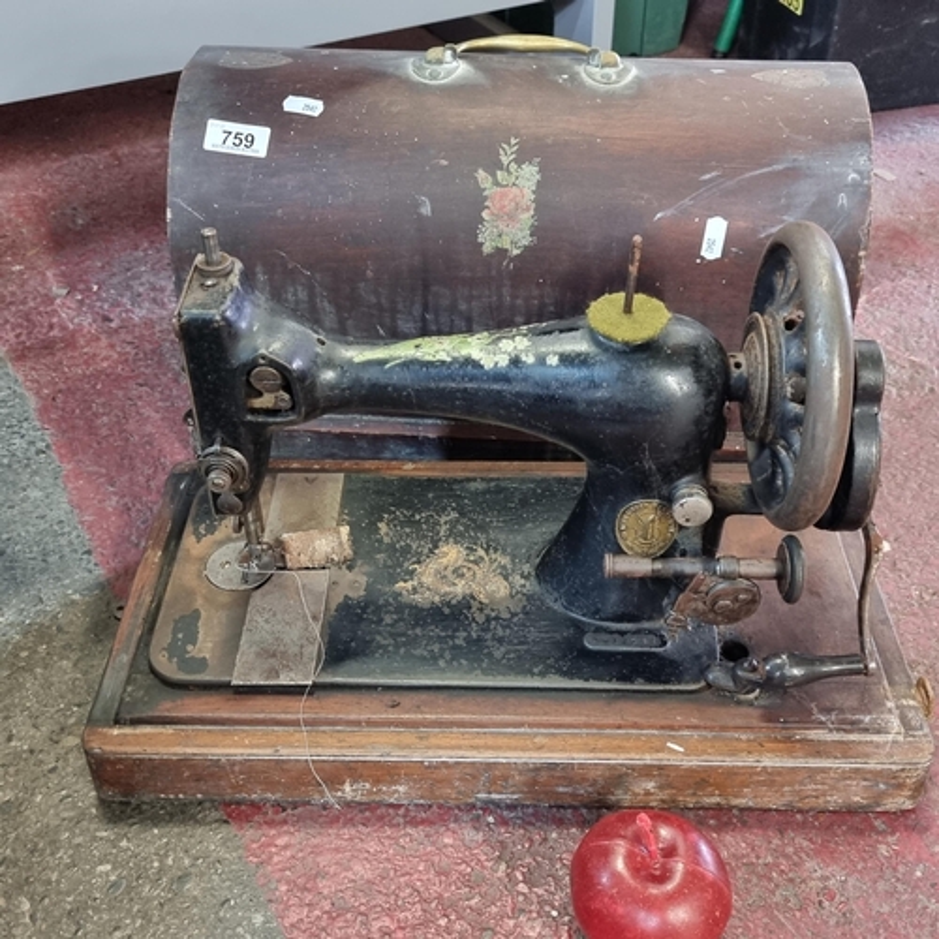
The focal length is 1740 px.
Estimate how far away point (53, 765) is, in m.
1.059
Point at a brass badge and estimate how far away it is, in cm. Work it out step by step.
Position in the image: (646, 528)
Edge pixels: (616, 538), (673, 519)
Apparent size = sqrt((673 - 616)^2 + (538 - 519)^2) = 60 px
Physical size ≈ 3.4 cm
Distance = focal length * physical size / apparent size = 1740 * 3.4 / 60 = 98.6 cm
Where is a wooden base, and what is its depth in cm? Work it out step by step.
Position in the image: (521, 725)
Edge pixels: (92, 718), (926, 725)
Apparent size = sqrt((926 - 92)^2 + (725 - 718)^2) = 834 px
Physical size ≈ 47.5 cm
Distance = focal length * physical size / apparent size = 1740 * 47.5 / 834 = 99.1 cm
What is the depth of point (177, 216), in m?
1.168
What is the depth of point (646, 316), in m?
0.941
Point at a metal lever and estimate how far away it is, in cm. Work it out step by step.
Position in the image: (722, 568)
Edge pixels: (603, 566), (804, 569)
Apparent size = sqrt((804 - 603)^2 + (569 - 566)^2) = 201 px
Physical size ≈ 11.2 cm
Distance = focal length * physical size / apparent size = 1740 * 11.2 / 201 = 97.0 cm
